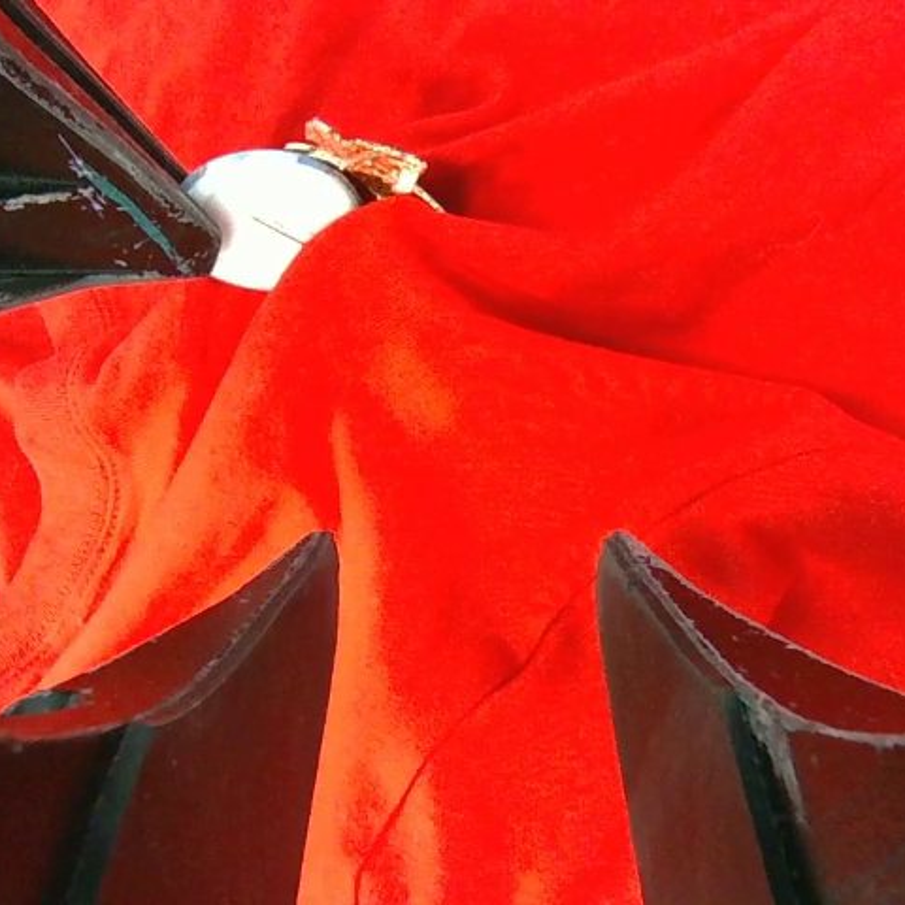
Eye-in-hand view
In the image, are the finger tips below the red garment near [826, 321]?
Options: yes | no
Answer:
yes
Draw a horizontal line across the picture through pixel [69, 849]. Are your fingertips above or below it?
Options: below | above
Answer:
above
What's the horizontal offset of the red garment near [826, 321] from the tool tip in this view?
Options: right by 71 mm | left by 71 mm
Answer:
right by 71 mm
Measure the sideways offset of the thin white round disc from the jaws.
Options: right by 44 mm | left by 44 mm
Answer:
left by 44 mm
